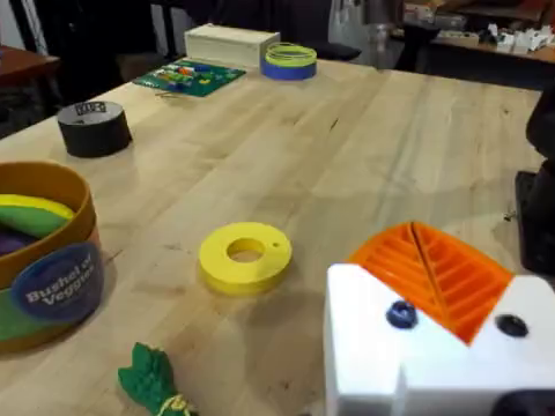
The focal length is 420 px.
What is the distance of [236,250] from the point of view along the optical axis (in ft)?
1.39

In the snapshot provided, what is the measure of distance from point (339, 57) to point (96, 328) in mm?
1210

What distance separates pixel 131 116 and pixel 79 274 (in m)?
0.44

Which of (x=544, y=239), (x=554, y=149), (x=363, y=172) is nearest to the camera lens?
(x=554, y=149)

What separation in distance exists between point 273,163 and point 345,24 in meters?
1.15

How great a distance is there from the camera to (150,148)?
615 mm

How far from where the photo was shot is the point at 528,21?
65.24 inches

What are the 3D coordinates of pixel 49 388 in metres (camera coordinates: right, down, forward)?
(-0.162, 0.129, 0.312)

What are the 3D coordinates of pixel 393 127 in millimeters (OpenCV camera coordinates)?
(190, -131, 676)

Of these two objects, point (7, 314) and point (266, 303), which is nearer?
point (7, 314)

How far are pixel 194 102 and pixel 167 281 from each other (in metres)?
0.45

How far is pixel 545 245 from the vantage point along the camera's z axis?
0.41 meters

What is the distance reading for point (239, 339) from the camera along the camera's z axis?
13.46 inches

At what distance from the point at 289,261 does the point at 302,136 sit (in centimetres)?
28.5

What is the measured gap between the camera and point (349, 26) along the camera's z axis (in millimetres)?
1518

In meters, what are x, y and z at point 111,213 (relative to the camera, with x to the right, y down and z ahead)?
(-0.185, 0.006, 0.488)

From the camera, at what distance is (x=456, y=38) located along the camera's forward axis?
1.75m

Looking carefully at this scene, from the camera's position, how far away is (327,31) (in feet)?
5.15

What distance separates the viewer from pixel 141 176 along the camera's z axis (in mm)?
555

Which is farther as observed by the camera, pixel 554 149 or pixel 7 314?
pixel 554 149

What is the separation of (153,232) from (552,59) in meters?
1.74

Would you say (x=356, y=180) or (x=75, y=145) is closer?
(x=356, y=180)

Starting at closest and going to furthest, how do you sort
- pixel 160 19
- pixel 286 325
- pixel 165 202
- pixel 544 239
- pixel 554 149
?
pixel 286 325 → pixel 554 149 → pixel 544 239 → pixel 165 202 → pixel 160 19
